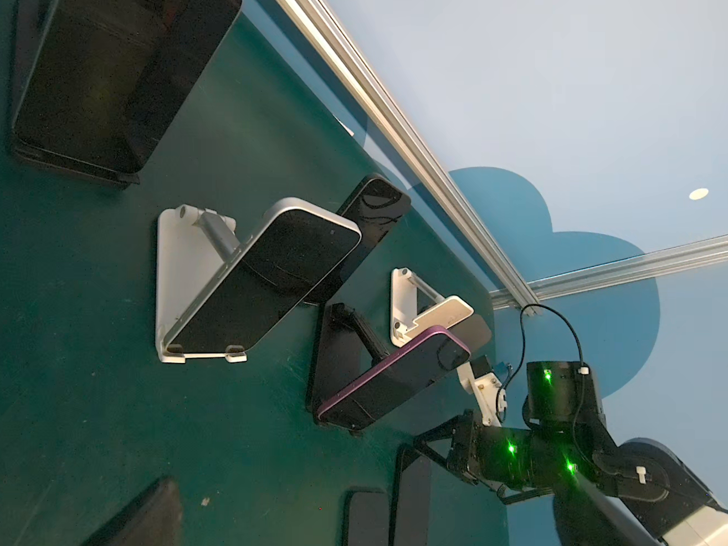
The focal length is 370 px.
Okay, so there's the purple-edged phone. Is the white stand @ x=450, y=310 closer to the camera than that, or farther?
Farther
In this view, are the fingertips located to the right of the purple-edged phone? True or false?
False
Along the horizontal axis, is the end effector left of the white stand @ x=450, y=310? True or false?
True
